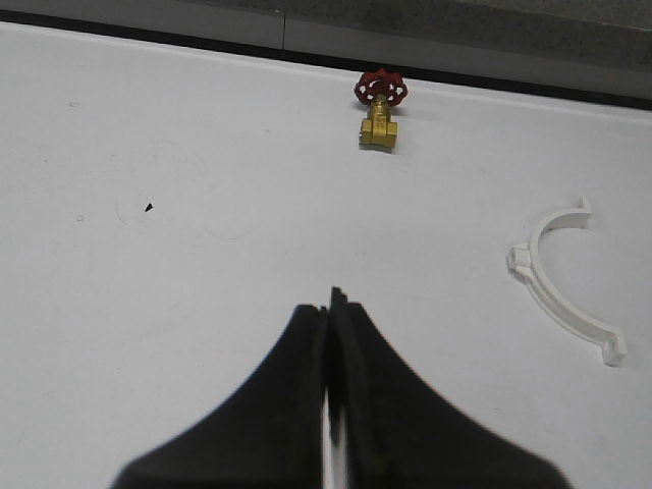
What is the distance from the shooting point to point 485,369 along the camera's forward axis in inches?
13.87

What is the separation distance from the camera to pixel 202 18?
1.751ft

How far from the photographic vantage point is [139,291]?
361 mm

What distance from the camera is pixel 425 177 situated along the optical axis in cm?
46.7

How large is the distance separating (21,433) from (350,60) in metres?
0.453

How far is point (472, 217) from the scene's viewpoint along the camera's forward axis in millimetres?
441

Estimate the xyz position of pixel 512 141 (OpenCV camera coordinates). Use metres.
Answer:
(0.190, -0.082, 0.511)

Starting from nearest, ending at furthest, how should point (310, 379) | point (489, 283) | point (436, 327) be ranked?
point (310, 379) → point (436, 327) → point (489, 283)

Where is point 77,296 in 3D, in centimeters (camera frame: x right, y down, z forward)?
(-17.5, 5.3, 35.4)

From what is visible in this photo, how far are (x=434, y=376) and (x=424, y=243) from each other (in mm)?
114

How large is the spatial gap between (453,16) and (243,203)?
28.3cm

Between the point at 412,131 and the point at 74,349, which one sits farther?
the point at 412,131

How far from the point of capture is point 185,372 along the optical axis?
1.079 ft

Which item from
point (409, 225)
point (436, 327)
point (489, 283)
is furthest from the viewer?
point (409, 225)

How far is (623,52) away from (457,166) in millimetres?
222

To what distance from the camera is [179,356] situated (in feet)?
1.100

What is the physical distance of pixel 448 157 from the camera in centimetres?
48.7

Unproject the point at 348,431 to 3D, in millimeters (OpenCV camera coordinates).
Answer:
(3, 32, 77)

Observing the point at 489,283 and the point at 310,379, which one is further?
the point at 489,283

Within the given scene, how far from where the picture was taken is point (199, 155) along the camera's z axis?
17.81 inches

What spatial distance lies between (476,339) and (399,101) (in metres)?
0.253

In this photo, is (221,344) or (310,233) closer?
(221,344)

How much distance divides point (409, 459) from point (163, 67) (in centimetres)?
53.2
